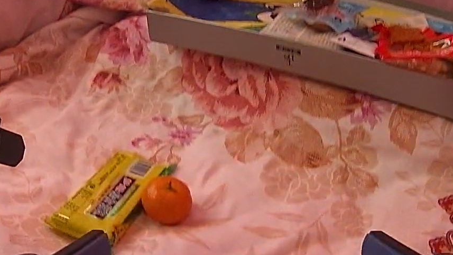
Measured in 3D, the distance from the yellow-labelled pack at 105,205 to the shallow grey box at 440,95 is 0.283 m.
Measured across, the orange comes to 0.037 m.
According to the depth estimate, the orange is 0.273 m from the camera.
